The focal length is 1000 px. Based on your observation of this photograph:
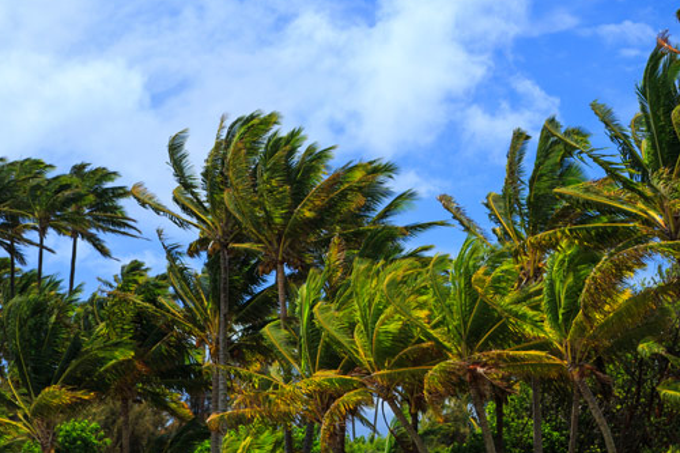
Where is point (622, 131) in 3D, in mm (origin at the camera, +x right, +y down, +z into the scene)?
(5851, -1973, 20506)

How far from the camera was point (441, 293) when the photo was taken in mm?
20295

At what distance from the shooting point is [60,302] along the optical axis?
99.3 feet

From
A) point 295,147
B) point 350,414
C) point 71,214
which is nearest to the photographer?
point 350,414

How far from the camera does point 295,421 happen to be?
81.8ft

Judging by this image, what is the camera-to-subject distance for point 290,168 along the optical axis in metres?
28.1

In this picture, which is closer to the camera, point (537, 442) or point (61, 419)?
point (537, 442)

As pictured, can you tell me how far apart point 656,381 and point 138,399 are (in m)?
18.9

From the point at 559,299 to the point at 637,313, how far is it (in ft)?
4.66

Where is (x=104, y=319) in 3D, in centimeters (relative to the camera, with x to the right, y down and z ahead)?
(-756, 298, 3263)

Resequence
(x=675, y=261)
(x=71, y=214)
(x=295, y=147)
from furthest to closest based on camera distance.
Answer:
(x=71, y=214), (x=295, y=147), (x=675, y=261)

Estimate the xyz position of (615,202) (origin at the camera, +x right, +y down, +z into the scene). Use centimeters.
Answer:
(521, -46, 1871)

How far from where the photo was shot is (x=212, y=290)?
30.3 metres

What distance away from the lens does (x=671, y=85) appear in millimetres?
19428

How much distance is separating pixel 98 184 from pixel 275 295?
16070 mm

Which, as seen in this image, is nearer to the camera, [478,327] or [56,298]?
[478,327]

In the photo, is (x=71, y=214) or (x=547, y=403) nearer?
(x=547, y=403)

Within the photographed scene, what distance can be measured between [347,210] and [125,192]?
59.6ft

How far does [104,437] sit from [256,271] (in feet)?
22.4

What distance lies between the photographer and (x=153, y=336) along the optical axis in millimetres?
33014

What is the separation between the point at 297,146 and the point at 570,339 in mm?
12303

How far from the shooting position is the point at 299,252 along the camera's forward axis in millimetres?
28900

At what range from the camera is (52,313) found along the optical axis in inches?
1180
